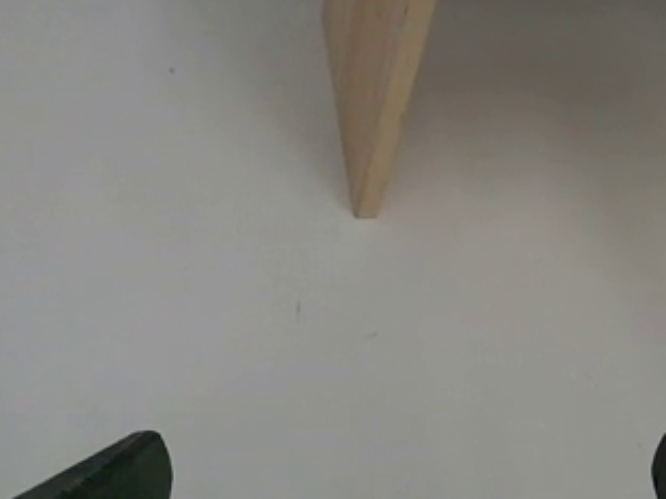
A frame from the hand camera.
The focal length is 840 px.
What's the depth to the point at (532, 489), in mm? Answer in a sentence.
From where the picture was taken, the point at (532, 489) is about 447 millimeters away.
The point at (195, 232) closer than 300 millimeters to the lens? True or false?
false
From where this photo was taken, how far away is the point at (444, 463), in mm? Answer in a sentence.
From where the picture was taken, the point at (444, 463) is about 451 millimeters away.
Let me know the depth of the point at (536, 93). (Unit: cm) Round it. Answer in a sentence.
From the lens, the point at (536, 93) is about 65 centimeters away.
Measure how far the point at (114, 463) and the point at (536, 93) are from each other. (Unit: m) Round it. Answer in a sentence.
In the real scene, the point at (114, 463) and the point at (536, 93) are separated by 0.58 meters, point to point.
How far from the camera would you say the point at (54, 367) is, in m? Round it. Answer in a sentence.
The distance from the camera to the point at (54, 367) is 0.46 meters.
